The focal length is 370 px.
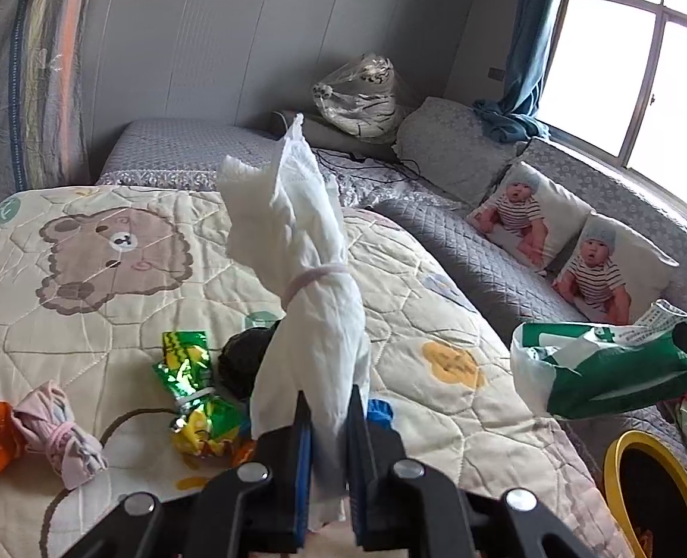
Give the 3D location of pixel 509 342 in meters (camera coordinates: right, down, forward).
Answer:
(0.410, 0.148, 0.826)

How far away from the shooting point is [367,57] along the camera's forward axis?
1682mm

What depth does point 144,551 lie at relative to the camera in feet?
0.15

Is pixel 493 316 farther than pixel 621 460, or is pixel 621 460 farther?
pixel 493 316

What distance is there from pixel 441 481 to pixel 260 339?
0.21m

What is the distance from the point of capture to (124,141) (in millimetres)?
1173

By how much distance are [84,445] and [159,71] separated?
1943 millimetres

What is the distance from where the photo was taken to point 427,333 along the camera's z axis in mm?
379

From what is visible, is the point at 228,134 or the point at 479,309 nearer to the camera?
the point at 479,309

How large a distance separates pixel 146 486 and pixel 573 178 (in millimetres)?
1660

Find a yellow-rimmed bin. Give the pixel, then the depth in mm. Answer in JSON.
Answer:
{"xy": [612, 460], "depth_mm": 317}

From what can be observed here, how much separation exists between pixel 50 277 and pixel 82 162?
1.34 meters

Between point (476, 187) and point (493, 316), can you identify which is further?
point (476, 187)

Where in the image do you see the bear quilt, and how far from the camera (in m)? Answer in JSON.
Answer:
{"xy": [46, 502], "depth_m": 0.130}

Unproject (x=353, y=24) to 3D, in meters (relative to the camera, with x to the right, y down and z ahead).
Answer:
(0.075, -1.513, 1.785)

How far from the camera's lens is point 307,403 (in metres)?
0.10

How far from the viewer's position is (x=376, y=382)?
308 mm

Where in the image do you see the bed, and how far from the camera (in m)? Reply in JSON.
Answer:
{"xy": [483, 432], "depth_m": 0.276}

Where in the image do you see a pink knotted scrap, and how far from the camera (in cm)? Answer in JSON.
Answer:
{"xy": [55, 436], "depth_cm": 14.6}

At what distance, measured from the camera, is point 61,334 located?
0.24m

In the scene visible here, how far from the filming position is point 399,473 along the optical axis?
2.80 inches

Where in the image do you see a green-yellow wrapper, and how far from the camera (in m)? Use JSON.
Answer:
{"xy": [194, 383], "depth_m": 0.232}
